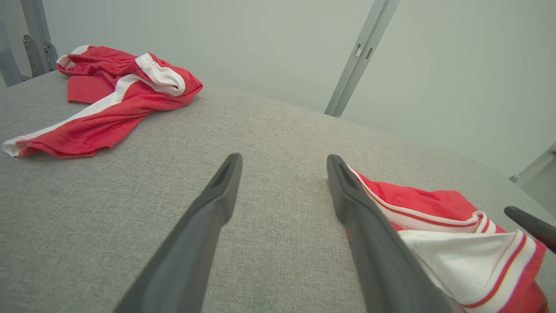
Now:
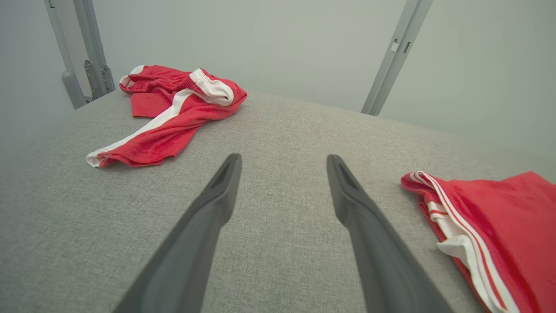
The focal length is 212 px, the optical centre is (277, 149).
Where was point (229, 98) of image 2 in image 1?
[180, 88]
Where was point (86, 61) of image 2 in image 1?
[25, 37]
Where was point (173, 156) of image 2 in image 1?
[109, 148]
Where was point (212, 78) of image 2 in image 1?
[162, 65]
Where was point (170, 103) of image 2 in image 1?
[113, 89]
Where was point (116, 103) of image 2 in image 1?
[51, 85]
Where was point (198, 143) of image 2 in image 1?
[141, 134]
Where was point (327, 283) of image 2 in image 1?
[265, 283]
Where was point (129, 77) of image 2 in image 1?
[69, 57]
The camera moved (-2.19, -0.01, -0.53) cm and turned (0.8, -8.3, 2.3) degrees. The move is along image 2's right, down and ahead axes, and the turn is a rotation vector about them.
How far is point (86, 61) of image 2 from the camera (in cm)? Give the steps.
Same point in image 1: (25, 37)
Lens distortion: too large to triangulate
Estimated depth ≈ 72.4 cm
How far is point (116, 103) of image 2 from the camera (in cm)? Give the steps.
Same point in image 1: (51, 85)
Lens distortion: too large to triangulate
Estimated depth ≈ 33.7 cm
